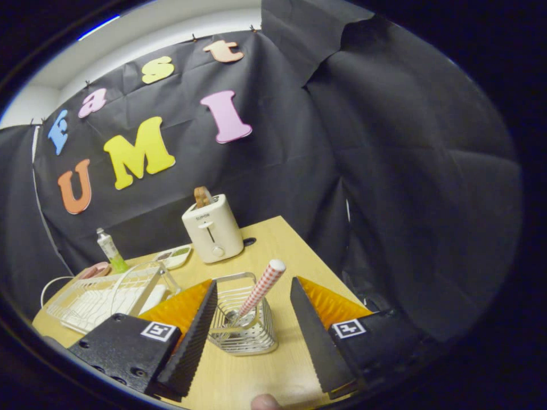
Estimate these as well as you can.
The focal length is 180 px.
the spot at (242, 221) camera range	81.6 cm.
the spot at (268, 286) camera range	12.7 cm.
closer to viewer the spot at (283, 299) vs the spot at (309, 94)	The spot at (283, 299).
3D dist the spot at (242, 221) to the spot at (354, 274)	74.7 cm.
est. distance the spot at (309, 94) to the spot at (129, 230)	118.5 cm.
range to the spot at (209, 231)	43.3 cm.
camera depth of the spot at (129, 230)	67.3 cm.
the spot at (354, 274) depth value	94.6 cm.
